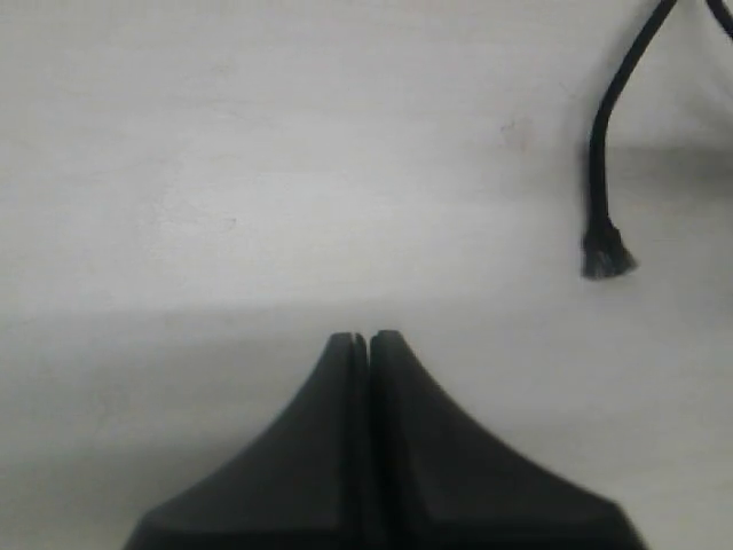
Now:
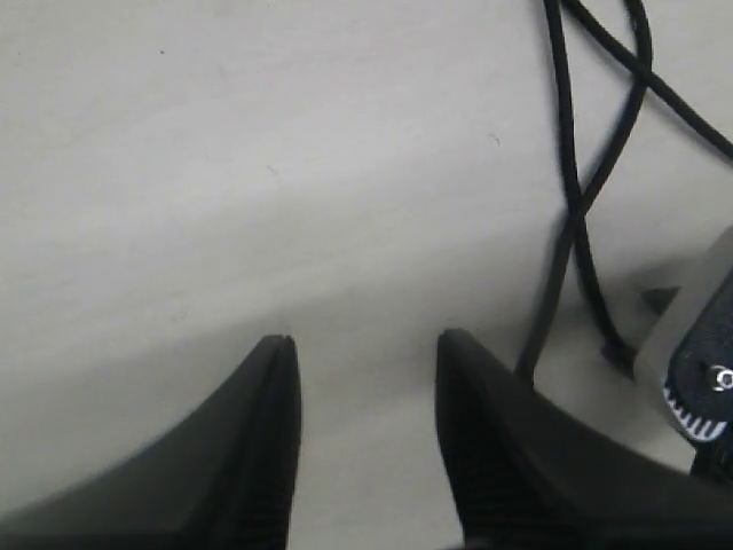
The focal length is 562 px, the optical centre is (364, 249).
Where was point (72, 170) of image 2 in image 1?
out of view
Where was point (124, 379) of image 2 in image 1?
[396, 77]
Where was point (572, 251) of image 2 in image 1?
out of view
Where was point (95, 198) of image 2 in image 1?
out of view
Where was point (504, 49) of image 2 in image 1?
out of view
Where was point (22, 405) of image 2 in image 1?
[296, 67]
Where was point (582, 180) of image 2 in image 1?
out of view
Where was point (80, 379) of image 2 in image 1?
[357, 62]
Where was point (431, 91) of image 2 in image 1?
out of view
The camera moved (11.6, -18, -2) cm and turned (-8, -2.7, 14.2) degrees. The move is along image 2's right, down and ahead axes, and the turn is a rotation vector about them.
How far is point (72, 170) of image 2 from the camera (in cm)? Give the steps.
Same point in image 1: out of view, so can't triangulate
Depth ≈ 26.3 cm
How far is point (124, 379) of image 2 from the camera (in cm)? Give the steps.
Same point in image 1: (396, 77)
Lens distortion: small
With the camera's turn undone = (396, 77) rotated by (8, 2.7, -14.2) degrees = (369, -19)
Disparity in y = -19 - 379 = -398 px
Pixels from centre = -19 - 249 = -268 px
Depth = (focal length × move down - pixels from centre × move ahead) / disparity = (562 × (-18) - (-268) × (-2)) / (-398) = (-10116 - 536) / (-398) = -10652 / (-398) = 26.8 cm
